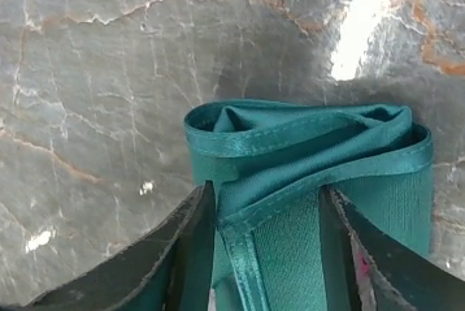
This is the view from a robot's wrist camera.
The estimated depth of the fabric at (x=268, y=155) from the camera is seventeen centimetres.
